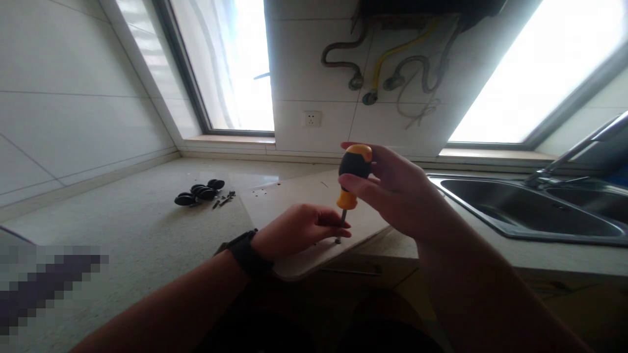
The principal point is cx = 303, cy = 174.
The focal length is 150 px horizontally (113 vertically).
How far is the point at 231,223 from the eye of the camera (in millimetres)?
410

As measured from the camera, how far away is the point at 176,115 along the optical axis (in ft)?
2.870

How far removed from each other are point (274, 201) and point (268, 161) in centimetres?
51.9

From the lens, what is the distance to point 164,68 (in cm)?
75.2

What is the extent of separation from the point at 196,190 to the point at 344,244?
49.0 cm

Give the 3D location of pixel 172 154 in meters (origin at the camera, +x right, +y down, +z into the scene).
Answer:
(-0.746, -0.151, 0.870)

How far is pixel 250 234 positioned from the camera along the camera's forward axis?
199 mm

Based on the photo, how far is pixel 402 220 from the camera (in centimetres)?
13.2

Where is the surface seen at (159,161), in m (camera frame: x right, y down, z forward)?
(-0.751, -0.090, 0.797)

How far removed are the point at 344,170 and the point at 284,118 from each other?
61.9 cm

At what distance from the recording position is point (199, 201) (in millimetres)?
497

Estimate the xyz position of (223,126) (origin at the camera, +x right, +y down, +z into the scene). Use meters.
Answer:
(-0.551, -0.437, 1.053)

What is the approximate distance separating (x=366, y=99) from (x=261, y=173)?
1.956 feet

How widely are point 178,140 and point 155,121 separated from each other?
139 mm

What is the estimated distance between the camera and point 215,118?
994mm

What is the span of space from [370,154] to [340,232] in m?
0.154

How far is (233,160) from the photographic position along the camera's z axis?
85.3cm

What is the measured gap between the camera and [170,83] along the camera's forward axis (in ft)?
2.594
